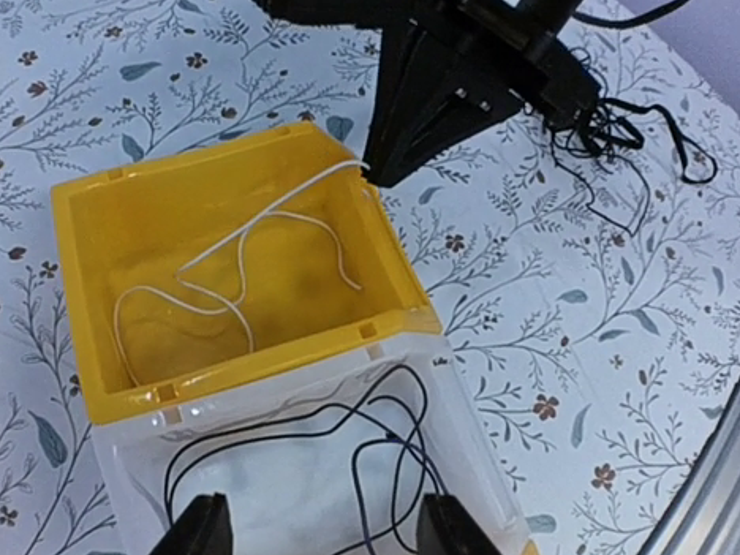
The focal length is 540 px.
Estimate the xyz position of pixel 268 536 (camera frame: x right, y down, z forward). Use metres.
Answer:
(-0.051, 0.136, 0.256)

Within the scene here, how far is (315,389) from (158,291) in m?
0.125

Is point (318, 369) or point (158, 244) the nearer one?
point (318, 369)

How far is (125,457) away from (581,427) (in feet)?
0.881

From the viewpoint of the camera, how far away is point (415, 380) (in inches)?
11.79

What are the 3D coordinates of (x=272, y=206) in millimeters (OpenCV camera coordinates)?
(-58, -43, 317)

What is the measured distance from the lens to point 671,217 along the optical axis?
42.0 centimetres

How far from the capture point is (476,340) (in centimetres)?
33.2

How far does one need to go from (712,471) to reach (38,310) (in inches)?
18.48

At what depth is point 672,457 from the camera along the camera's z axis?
32.9 cm

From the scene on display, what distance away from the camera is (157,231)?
0.944 ft

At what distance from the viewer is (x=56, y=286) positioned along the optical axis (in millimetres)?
283

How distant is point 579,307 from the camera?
14.14 inches

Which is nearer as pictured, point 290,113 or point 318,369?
point 318,369

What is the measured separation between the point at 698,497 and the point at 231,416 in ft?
1.080

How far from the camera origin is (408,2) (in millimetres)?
162

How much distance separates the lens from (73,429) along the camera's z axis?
25.5 cm

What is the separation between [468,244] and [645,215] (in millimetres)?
176

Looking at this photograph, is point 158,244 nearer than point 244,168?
No

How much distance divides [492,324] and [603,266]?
111mm

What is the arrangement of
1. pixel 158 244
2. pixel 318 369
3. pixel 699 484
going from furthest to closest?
pixel 699 484
pixel 158 244
pixel 318 369

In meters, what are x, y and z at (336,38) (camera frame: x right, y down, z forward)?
(-0.026, -0.196, 0.414)

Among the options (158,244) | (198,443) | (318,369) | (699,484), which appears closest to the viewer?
(318,369)
